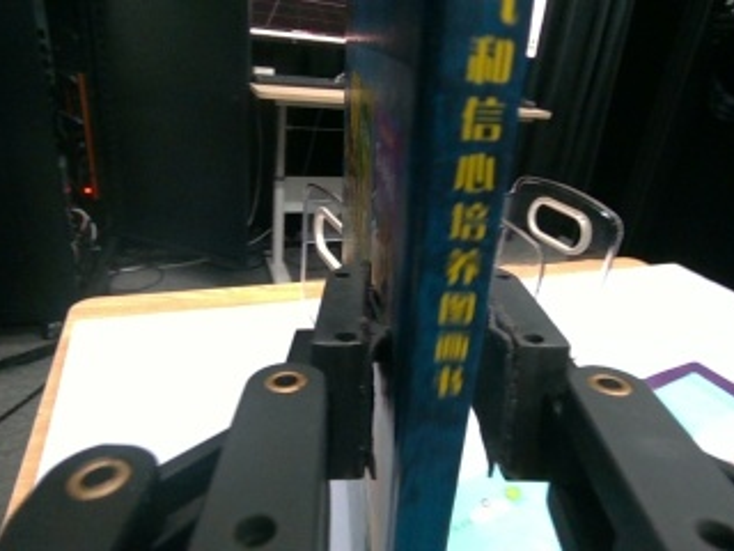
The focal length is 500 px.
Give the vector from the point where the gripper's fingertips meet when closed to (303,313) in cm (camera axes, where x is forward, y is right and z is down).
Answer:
(39.5, -7.5, 3.2)

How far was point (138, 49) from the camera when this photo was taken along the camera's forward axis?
5.353 feet

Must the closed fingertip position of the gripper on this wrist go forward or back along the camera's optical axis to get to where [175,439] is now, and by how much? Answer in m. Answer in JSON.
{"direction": "forward", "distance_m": 0.226}

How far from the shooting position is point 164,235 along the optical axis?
1896mm

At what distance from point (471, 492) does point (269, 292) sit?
1.035ft

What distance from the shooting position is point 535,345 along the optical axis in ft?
0.24

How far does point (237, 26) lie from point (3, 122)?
68.0 cm

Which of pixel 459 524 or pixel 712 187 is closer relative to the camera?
pixel 459 524

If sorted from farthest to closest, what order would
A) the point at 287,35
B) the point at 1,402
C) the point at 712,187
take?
the point at 287,35, the point at 712,187, the point at 1,402

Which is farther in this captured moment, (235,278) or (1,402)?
(235,278)

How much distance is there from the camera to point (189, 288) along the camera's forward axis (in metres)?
1.85

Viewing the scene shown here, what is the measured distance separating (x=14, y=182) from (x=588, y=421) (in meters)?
1.52

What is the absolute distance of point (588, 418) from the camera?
0.06 meters

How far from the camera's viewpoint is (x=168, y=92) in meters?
1.66

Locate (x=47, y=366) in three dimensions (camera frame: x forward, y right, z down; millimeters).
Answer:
(1370, -887, 252)

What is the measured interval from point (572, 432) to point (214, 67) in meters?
1.71

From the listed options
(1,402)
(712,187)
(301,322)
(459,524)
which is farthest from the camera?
(712,187)

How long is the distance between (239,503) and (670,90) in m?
1.80

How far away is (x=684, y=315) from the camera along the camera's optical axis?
0.59 m

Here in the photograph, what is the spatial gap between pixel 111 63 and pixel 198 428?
174.6cm

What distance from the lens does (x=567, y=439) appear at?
2.78 inches

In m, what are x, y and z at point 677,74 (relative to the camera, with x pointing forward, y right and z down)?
(1.456, 0.920, -0.595)

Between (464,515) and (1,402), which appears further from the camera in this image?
(1,402)

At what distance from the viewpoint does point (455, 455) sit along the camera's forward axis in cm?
7.4

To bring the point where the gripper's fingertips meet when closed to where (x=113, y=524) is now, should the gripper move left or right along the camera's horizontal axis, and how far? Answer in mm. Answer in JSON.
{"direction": "left", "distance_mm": 36}

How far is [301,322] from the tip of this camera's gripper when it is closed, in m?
0.39

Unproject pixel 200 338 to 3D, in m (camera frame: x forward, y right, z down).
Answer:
(0.449, -0.150, 0.057)
